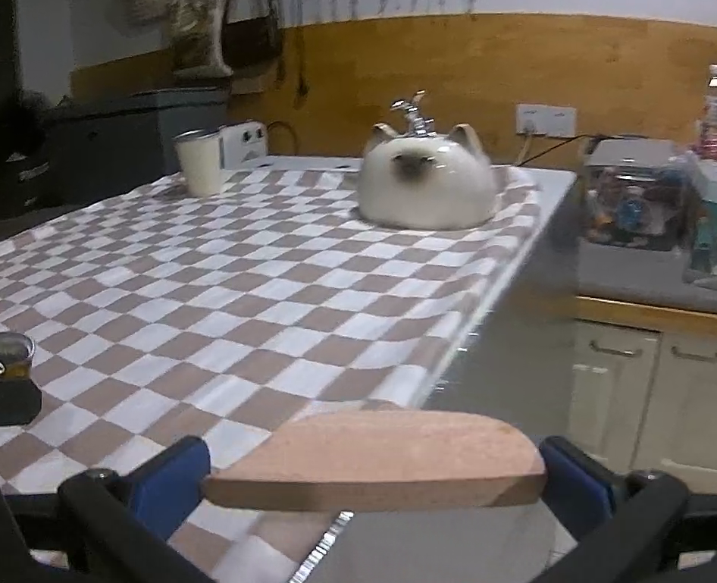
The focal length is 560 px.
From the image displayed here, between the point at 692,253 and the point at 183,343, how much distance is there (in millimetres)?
943

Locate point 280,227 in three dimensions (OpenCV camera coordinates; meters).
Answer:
(-0.096, -0.078, 0.690)

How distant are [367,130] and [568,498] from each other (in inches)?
67.30

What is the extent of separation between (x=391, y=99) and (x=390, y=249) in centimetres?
120.0

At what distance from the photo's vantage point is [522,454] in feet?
0.41

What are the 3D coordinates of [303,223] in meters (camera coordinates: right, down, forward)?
(-0.068, -0.084, 0.693)

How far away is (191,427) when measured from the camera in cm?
32.1

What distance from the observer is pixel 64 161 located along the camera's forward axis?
1914mm

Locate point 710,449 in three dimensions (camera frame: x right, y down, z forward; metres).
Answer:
(0.752, 0.336, 1.009)

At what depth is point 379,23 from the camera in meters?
1.59

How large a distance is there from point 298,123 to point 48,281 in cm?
137.1

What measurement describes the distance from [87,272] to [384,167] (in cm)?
36.7

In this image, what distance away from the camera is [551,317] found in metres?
0.72

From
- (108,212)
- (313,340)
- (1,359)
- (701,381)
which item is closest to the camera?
(1,359)

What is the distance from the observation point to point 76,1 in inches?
84.01

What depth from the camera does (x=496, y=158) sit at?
1.57 meters

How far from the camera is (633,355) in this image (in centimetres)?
100.8

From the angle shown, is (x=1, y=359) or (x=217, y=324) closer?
(x=1, y=359)

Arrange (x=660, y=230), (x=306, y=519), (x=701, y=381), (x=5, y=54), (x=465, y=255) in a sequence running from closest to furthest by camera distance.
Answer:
(x=306, y=519) < (x=465, y=255) < (x=701, y=381) < (x=660, y=230) < (x=5, y=54)

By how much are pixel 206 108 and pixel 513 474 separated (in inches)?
74.34

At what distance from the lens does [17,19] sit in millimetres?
1969

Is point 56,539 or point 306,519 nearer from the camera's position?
point 56,539
